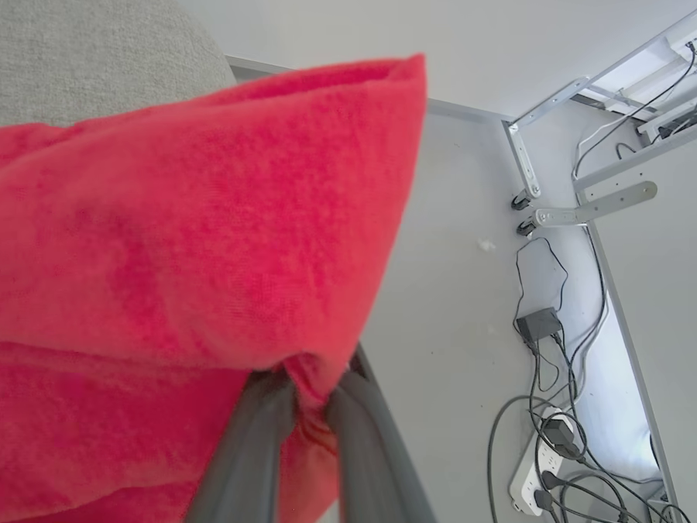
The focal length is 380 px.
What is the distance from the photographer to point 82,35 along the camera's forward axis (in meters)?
0.244

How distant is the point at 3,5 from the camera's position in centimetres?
21.5

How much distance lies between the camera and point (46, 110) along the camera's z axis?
205 mm

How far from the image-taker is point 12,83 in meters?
0.199

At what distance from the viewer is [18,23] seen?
217mm

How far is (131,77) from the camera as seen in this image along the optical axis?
0.831ft
